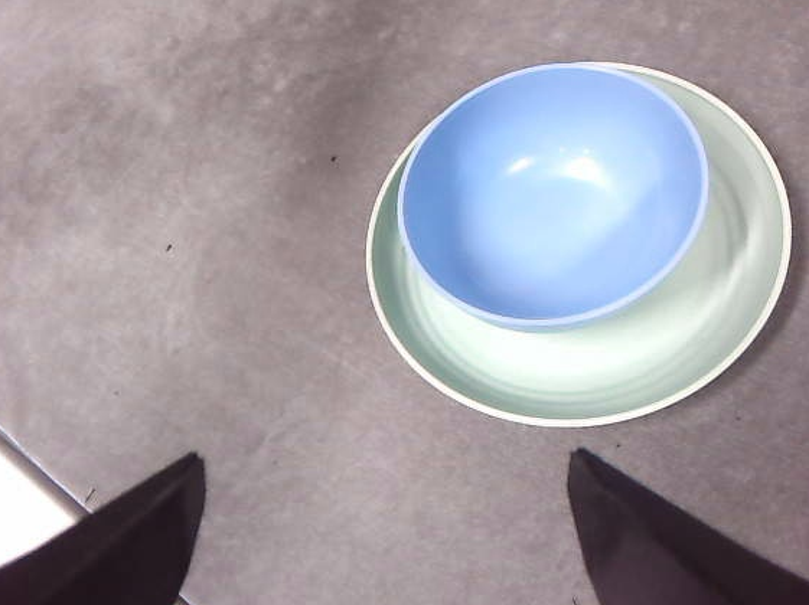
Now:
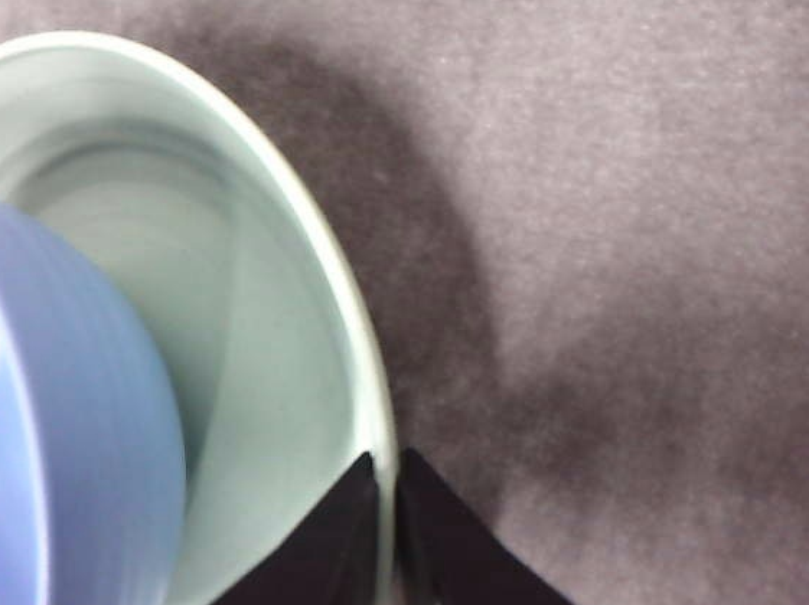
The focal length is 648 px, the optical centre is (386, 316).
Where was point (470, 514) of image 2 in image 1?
on the gripper
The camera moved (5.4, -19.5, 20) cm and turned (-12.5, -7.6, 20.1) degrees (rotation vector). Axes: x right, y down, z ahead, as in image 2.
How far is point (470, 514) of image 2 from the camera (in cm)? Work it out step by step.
Match in image 1: it moves with the camera, so can't triangulate
Depth ≈ 9.5 cm
